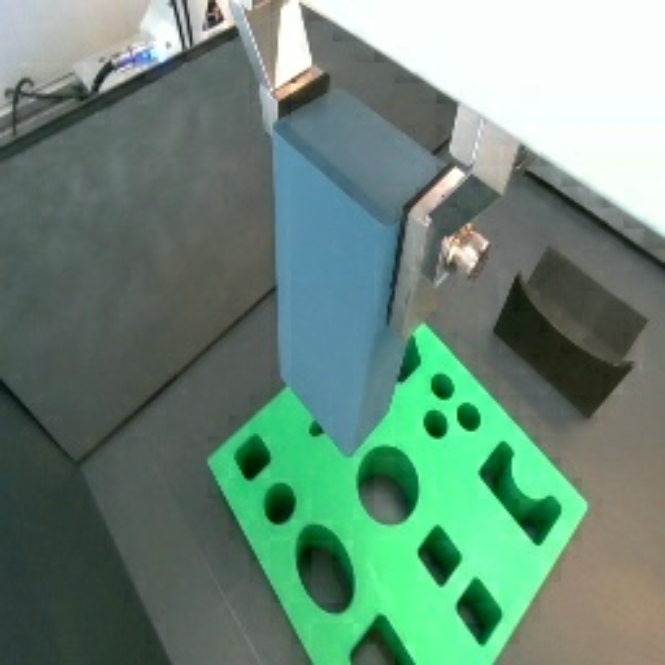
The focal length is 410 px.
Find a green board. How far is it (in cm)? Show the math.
Position in the image: (445, 528)
Edges: (288, 614), (508, 419)
Size in pixels = sqrt((508 - 288)^2 + (614 - 419)^2) = 294 px
Actual size ≈ 22.7 cm
Distance from the camera = focal length * actual size / size in pixels = 410 * 22.7 / 294 = 31.7 cm
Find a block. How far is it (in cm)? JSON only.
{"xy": [344, 177], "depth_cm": 11.9}
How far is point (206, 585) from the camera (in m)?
0.354
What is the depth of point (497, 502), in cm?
33.5
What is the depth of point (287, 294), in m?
0.167
